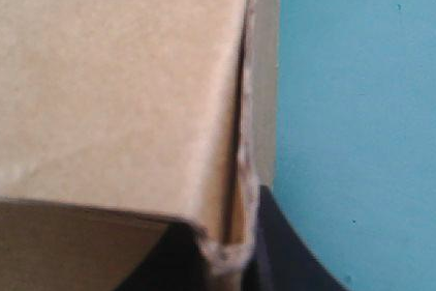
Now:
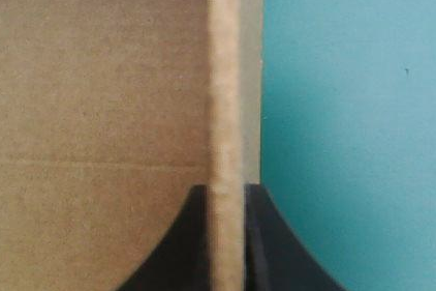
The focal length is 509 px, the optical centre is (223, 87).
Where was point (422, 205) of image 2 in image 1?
[398, 122]
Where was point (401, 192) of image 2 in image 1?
[380, 109]
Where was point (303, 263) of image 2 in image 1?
on the gripper
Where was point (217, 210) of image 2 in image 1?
moved
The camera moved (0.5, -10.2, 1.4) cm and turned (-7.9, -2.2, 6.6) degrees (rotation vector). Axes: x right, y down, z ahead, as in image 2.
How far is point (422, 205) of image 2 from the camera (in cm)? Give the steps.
In image 1: (398, 122)
Lens distortion: small
Without the rotation = (398, 122) rotated by (7.9, 2.2, -6.6) degrees = (420, 30)
Parallax in y = 30 - 205 = -175 px
Pixels from centre = 30 - 87 = -57 px
Depth = (focal length * move down - pixels from centre * move ahead) / parallax = (509 * (-10.2) - (-57) * 1.4) / (-175) = (-5191.8 - (-79.8)) / (-175) = -5112 / (-175) = 29.2 cm
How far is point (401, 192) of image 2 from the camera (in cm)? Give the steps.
In image 1: (380, 109)
Lens distortion: small
Without the rotation = (380, 109) rotated by (7.9, 2.2, -6.6) degrees = (400, 19)
Parallax in y = 19 - 192 = -173 px
Pixels from centre = 19 - 87 = -68 px
Depth = (focal length * move down - pixels from centre * move ahead) / parallax = (509 * (-10.2) - (-68) * 1.4) / (-173) = (-5191.8 - (-95.2)) / (-173) = -5096.6 / (-173) = 29.5 cm
